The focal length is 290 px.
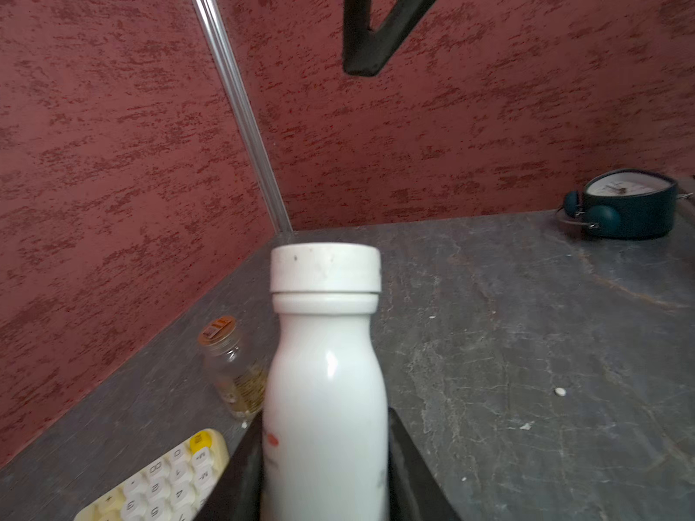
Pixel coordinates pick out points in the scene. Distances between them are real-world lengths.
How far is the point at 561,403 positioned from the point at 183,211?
60.9 cm

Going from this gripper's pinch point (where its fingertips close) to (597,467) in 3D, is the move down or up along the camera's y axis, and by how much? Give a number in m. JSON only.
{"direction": "down", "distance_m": 0.075}

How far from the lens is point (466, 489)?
0.685ft

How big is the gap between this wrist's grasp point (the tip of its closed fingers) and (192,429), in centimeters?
28.3

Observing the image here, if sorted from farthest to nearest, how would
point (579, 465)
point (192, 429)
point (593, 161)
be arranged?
point (593, 161)
point (192, 429)
point (579, 465)

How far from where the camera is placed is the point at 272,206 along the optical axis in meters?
0.779

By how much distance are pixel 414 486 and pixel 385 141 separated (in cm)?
61.6

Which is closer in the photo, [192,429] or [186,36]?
[192,429]

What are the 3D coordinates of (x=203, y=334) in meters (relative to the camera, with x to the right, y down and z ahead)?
(-0.136, 0.065, 0.267)

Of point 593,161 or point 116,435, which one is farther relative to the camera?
point 593,161

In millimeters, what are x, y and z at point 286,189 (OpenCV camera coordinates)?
(-165, -176, 762)

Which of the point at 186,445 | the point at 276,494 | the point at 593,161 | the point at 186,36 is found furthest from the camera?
the point at 186,36

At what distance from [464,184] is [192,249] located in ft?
1.823

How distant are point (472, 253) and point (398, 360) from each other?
222 mm

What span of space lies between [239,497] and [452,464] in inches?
8.19

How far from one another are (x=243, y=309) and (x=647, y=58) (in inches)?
26.62

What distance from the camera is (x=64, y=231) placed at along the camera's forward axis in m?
0.385

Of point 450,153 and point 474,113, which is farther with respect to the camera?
point 450,153

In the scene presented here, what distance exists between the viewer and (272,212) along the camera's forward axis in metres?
0.785

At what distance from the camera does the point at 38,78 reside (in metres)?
0.359

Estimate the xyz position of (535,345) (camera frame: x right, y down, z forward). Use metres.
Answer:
(0.177, 0.075, 0.295)

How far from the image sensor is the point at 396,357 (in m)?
0.319

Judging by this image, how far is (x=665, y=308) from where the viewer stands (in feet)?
0.974

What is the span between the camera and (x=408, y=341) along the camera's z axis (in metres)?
0.334

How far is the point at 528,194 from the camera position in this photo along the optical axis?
0.570 meters

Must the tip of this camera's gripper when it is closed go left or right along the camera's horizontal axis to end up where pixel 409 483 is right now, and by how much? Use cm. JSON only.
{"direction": "right", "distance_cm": 2.2}

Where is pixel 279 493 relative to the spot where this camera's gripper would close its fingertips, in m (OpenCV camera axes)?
(-0.008, 0.001, -0.025)
